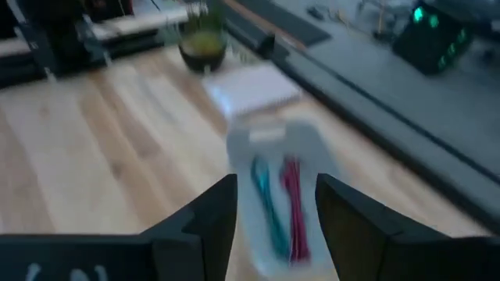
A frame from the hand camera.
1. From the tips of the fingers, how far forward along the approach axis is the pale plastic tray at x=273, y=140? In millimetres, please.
279 millimetres
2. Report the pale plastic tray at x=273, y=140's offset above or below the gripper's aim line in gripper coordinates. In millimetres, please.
83 millimetres down
